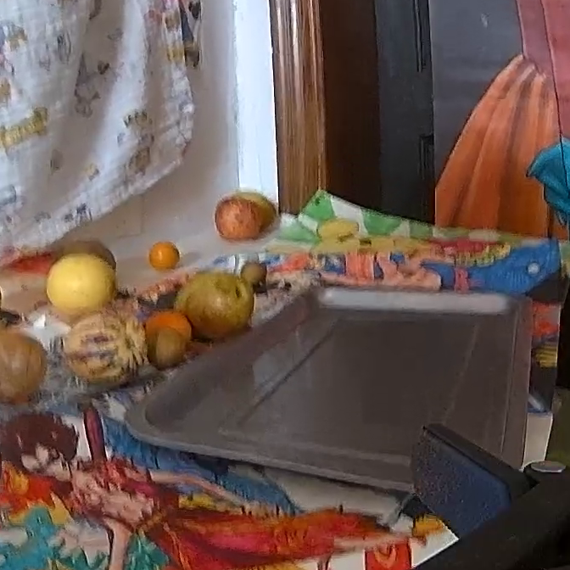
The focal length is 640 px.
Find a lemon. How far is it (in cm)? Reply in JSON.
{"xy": [81, 282], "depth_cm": 52.8}
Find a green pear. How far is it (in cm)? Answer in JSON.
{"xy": [214, 304], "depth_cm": 45.3}
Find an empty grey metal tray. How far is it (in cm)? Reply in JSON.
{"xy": [352, 384], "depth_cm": 38.3}
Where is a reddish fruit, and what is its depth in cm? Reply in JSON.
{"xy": [242, 216], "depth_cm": 81.5}
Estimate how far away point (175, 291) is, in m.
0.60
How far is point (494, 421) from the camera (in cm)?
30.8
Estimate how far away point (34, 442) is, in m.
0.30
